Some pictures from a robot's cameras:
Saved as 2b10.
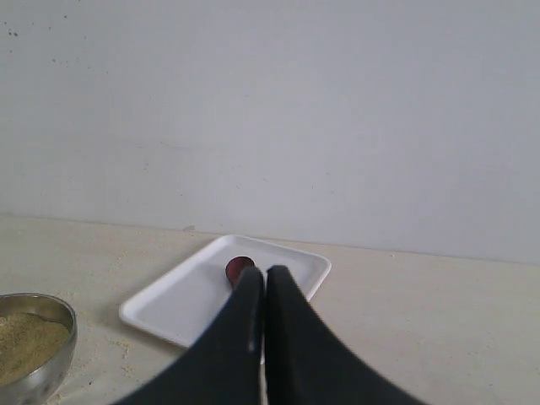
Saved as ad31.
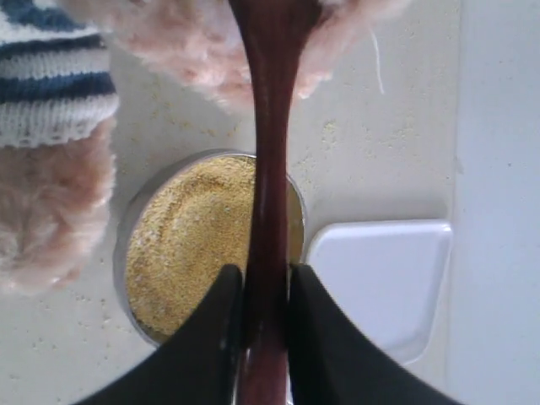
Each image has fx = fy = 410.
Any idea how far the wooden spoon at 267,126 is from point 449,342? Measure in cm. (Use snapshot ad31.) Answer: 64.8 cm
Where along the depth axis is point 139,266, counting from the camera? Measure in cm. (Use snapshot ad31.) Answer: 25.3 cm
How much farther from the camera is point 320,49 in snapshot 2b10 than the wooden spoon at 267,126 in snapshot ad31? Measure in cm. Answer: 48.7 cm
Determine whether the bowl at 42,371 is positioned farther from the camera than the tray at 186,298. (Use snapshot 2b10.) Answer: no
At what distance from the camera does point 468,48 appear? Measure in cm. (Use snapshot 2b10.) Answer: 56.8 cm
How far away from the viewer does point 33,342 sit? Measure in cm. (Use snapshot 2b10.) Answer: 39.0 cm
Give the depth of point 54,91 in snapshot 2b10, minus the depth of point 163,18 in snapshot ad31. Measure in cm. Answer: 57.1 cm
